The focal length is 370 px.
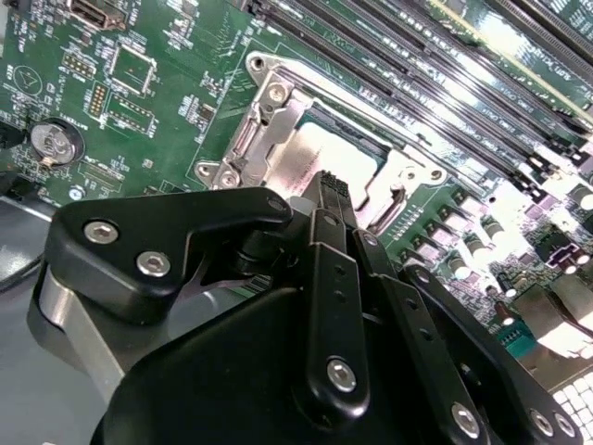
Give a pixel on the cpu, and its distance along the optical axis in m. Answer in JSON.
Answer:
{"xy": [326, 153], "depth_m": 0.160}

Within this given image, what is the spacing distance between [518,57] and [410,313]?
0.385ft

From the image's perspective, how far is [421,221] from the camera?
0.184 m

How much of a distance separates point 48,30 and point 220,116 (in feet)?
0.250

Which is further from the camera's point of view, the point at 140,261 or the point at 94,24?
the point at 94,24

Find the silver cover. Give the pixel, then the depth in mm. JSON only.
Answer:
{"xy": [268, 120], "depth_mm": 160}

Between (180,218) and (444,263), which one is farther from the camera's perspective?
(444,263)

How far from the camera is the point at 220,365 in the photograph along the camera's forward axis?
6.3 centimetres

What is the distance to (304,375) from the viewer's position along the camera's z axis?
6.2 centimetres

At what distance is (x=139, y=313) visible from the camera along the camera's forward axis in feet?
0.230

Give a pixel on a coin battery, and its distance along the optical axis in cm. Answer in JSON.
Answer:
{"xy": [51, 141], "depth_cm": 16.7}

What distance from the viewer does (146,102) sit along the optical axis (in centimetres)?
16.2

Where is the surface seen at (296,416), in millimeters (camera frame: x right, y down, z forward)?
(0, 33, 60)

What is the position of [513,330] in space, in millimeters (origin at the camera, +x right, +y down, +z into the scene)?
(129, 65, 215)

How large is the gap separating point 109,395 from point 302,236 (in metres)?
0.066

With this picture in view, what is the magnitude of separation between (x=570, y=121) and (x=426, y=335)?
0.117 meters

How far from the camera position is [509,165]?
0.164m

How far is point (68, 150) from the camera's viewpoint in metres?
0.170

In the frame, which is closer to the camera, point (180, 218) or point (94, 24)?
point (180, 218)

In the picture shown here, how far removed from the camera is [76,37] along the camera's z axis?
0.150 meters
